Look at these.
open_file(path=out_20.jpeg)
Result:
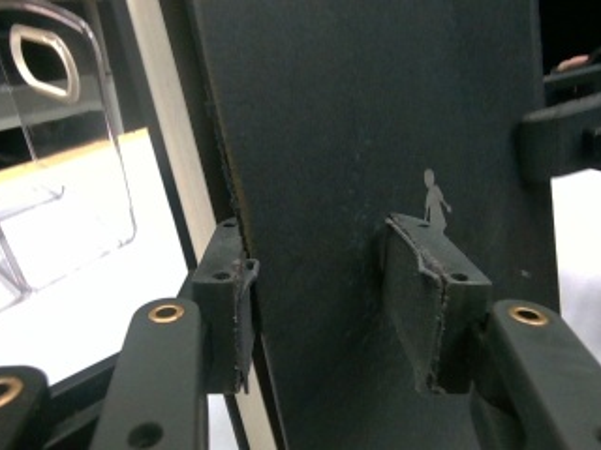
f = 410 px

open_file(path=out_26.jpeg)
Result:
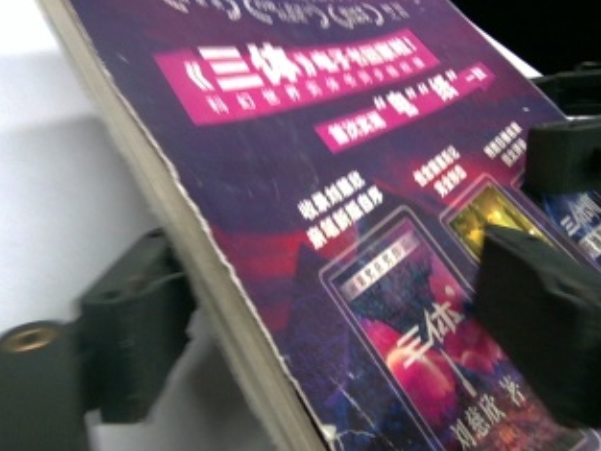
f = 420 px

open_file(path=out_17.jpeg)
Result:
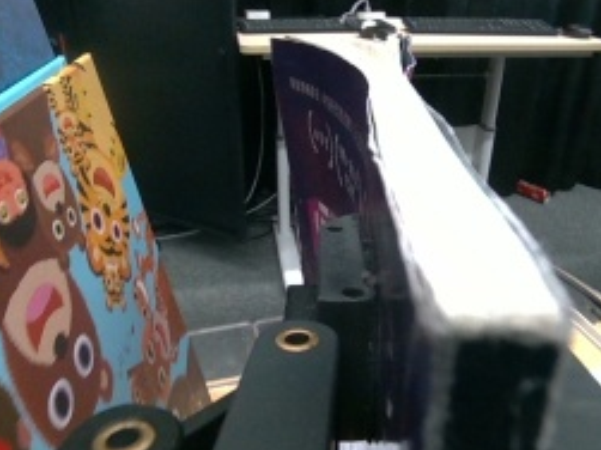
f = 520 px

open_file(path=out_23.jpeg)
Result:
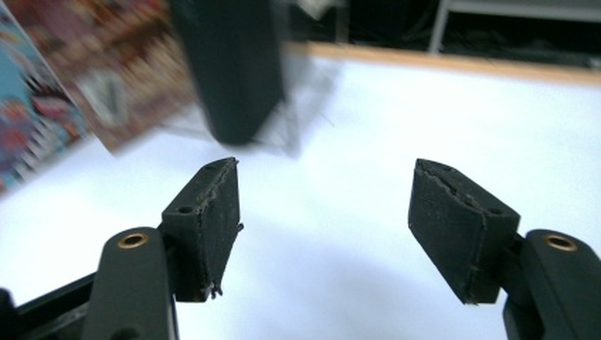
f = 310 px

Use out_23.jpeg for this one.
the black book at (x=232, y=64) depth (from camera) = 8in
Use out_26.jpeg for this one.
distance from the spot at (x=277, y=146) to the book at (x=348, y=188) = 1in
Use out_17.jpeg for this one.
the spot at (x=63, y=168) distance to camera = 6in
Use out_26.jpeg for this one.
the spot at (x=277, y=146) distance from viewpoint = 4in
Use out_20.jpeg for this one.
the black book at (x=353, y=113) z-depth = 4in
